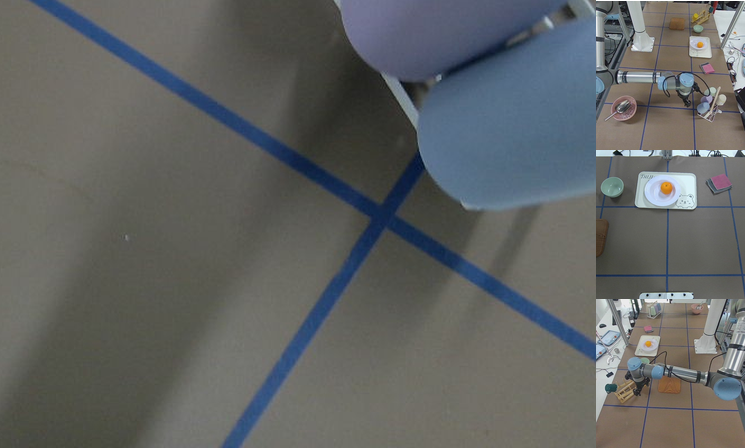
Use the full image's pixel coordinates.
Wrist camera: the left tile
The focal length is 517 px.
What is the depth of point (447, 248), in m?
0.317
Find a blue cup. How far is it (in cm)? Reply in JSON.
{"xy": [519, 128], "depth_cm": 19.8}
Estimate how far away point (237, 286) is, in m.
0.316
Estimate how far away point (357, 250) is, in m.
0.317
